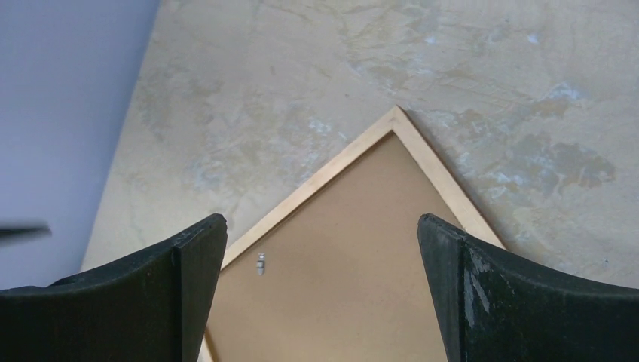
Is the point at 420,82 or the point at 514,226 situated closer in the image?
the point at 514,226

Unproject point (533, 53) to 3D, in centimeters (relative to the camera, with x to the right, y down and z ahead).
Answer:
(15.2, -9.8, 23.7)

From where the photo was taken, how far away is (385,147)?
28.2cm

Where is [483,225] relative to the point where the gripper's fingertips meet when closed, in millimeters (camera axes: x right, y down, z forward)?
(115, 13, 85)

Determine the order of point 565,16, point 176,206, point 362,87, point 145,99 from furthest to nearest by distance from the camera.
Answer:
point 145,99, point 176,206, point 362,87, point 565,16

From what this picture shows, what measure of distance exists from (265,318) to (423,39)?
309mm

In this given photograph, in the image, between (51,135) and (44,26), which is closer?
(44,26)

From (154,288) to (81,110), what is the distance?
579 mm

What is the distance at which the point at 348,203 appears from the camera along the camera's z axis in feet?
0.99

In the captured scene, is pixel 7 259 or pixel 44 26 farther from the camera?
pixel 7 259

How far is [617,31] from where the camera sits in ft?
0.70

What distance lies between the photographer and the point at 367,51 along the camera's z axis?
1.012ft

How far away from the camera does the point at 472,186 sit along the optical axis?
0.25 meters

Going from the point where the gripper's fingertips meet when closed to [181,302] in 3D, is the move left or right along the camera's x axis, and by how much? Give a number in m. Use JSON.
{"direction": "left", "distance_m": 0.044}

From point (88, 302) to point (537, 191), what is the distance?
25.8 centimetres

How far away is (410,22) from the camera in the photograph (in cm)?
28.8

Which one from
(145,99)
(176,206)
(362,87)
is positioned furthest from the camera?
(145,99)

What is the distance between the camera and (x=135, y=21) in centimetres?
53.1

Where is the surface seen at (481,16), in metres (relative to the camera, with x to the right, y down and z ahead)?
(0.124, -0.135, 0.257)

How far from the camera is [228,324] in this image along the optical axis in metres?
0.37

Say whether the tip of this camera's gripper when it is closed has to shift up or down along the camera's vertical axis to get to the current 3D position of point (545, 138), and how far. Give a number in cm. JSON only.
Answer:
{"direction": "up", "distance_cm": 4.9}

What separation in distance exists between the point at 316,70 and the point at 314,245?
178mm

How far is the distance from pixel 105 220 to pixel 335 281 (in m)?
0.45

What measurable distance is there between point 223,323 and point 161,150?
261 mm

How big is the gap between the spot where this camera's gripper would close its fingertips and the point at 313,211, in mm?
172

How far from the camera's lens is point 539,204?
0.23 meters

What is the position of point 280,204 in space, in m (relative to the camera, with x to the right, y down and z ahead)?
(-0.047, 0.019, 0.342)
